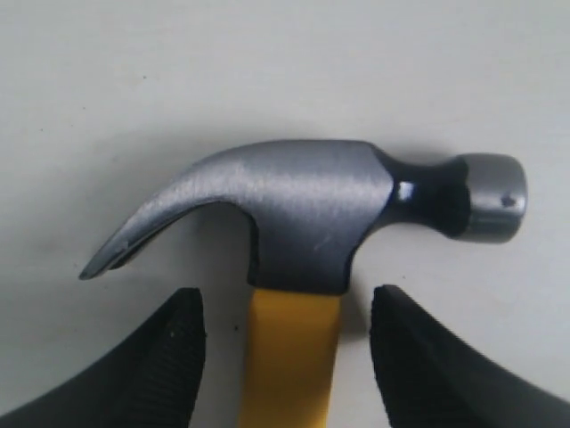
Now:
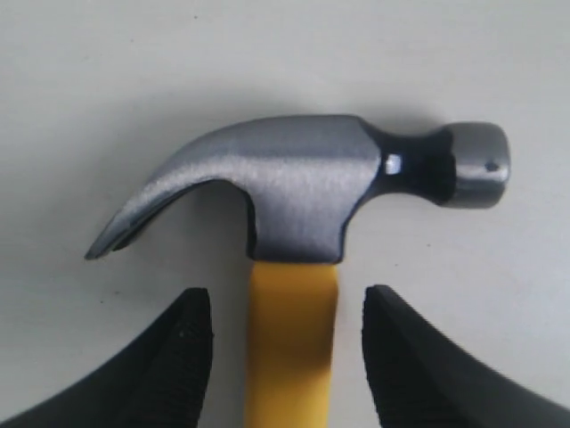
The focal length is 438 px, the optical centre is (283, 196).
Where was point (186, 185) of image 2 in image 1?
moved
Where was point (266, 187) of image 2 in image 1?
moved
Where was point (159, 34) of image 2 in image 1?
[120, 91]
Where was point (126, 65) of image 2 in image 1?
[90, 125]
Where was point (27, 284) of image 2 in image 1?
[16, 355]
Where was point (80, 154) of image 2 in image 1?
[55, 219]
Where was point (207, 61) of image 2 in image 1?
[169, 111]
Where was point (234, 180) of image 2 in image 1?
moved
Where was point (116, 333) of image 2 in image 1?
hidden
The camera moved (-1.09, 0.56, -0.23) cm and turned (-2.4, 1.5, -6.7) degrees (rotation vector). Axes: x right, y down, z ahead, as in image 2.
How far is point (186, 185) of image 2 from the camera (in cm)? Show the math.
Match in image 1: it moved, so can't triangulate
Estimated depth: about 11.0 cm
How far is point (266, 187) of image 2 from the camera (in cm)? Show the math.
Match in image 1: it moved, so can't triangulate
Estimated depth: about 10.6 cm
